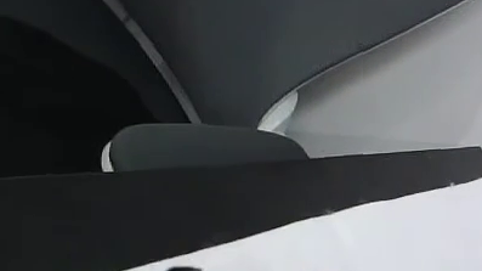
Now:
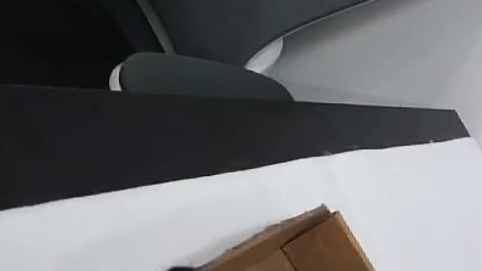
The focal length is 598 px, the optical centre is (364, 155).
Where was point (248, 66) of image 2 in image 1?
[261, 124]
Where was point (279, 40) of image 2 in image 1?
[293, 93]
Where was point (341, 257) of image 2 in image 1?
out of view
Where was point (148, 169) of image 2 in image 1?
[112, 256]
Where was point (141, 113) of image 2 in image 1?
[107, 196]
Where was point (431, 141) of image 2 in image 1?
[452, 184]
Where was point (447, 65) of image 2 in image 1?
[468, 100]
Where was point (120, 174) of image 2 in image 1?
[78, 266]
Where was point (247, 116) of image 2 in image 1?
[233, 183]
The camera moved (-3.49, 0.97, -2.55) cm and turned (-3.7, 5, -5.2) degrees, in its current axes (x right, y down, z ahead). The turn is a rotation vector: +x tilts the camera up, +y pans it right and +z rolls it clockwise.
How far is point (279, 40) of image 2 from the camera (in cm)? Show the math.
Match in image 1: (293, 93)
Lens distortion: small
With the camera's turn undone = (293, 93) rotated by (3.7, -5, 5.2) degrees = (246, 44)
Shift in x = 246 - 279 = -33 px
Pixels from centre = 246 - 364 = -118 px
Depth = (focal length * move right - pixels from centre * move ahead) / shift = (598 * (-3.49) - (-118) * (-2.55)) / (-33) = (-2087.02 - 300.9) / (-33) = -2387.92 / (-33) = 72.4 cm
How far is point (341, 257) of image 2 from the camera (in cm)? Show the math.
Match in image 1: out of view, so can't triangulate
Depth ≈ 31.5 cm
